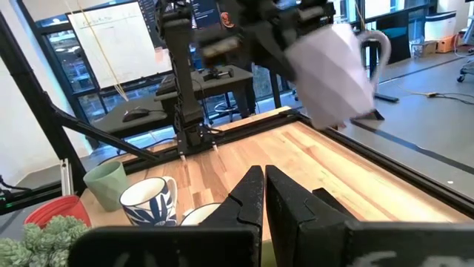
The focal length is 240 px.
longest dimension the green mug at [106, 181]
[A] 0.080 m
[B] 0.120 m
B
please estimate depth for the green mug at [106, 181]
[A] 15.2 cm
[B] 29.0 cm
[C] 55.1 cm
C
